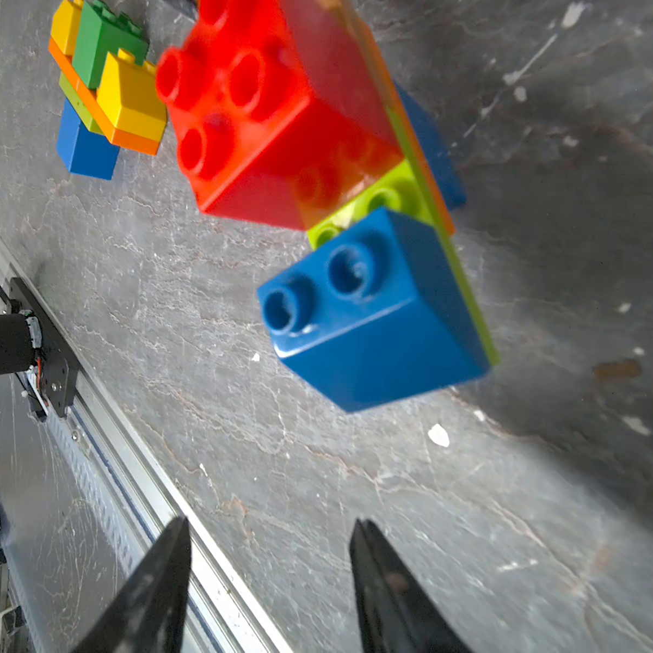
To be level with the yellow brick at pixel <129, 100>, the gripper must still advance 191 millimeters.
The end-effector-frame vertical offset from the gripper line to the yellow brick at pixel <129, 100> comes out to 103 millimeters up.
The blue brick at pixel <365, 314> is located 63 millimeters from the end effector's fingertips.
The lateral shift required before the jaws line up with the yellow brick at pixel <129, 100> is 90 millimeters to the left.
